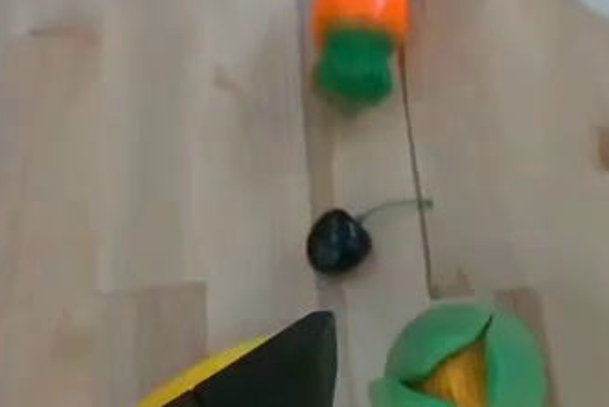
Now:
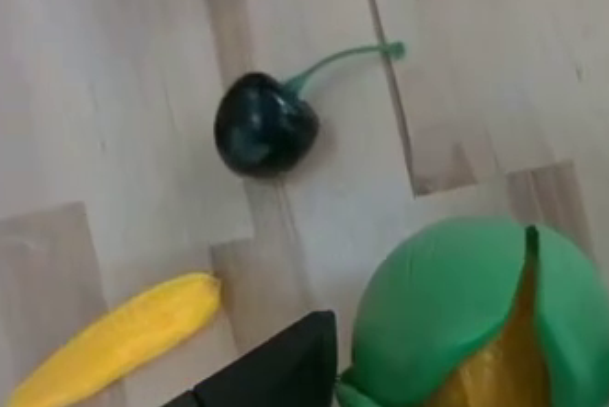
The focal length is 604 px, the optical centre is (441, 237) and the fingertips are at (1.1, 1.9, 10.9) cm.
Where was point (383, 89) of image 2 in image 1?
[416, 228]
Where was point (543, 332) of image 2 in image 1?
[489, 352]
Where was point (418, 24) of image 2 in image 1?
[443, 189]
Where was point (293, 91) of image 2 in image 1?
[359, 223]
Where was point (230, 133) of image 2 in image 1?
[317, 245]
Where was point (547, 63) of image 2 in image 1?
[526, 221]
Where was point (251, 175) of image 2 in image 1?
[324, 273]
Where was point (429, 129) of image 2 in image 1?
[443, 257]
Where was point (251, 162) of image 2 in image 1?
[327, 265]
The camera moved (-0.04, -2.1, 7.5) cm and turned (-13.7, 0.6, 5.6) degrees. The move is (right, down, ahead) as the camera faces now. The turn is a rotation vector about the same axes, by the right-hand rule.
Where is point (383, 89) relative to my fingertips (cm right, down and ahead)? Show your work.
In image 1: (416, 228)
Lens distortion: small
Corrected for the turn = (416, 228) rotated by (13.7, -0.6, -5.6) degrees = (401, 83)
Shift in x = 401 − 383 = 18 px
Pixels from centre = 401 − 441 = -40 px
Depth = (focal length × move right − pixels from centre × move ahead) ÷ shift = (604 × (-0.04) − (-40) × 7.5) ÷ 18 = (-24.16 − (-300)) ÷ 18 = 275.84 ÷ 18 = 15.3 cm
Right of the camera = (x − centre x) × depth ÷ focal length = (383 − 441) × 15.3 ÷ 604 = -1.5 cm
Down from the camera = (y − centre y) × depth ÷ focal length = (89 − 237) × 15.3 ÷ 604 = -3.7 cm
Offset = (right, down, depth) − fingertips = (-1.5, -3.7, 15.3) − (1.1, 1.9, 10.9) = (-2.6, -5.6, 4.4) cm
Between the fingers? no
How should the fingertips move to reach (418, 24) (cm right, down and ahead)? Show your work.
In image 1: (443, 189)
Lens distortion: small
Corrected for the turn = (443, 189) rotated by (13.7, -0.6, -5.6) degrees = (424, 38)
Shift in y = 38 − 24 = 14 px
Pixels from centre = 38 − 237 = -199 px
Depth = (focal length × move down − pixels from centre × move ahead) ÷ shift = (604 × (-2.1) − (-199) × 7.5) ÷ 14 = (-1268.4 − (-1492.5)) ÷ 14 = 224.1 ÷ 14 = 16.0 cm
Right of the camera = (x − centre x) × depth ÷ focal length = (418 − 441) × 16.0 ÷ 604 = -0.6 cm
Down from the camera = (y − centre y) × depth ÷ focal length = (24 − 237) × 16.0 ÷ 604 = -5.6 cm
Offset = (right, down, depth) − fingertips = (-0.6, -5.6, 16.0) − (1.1, 1.9, 10.9) = (-1.7, -7.5, 5.1) cm
Between the fingers? no
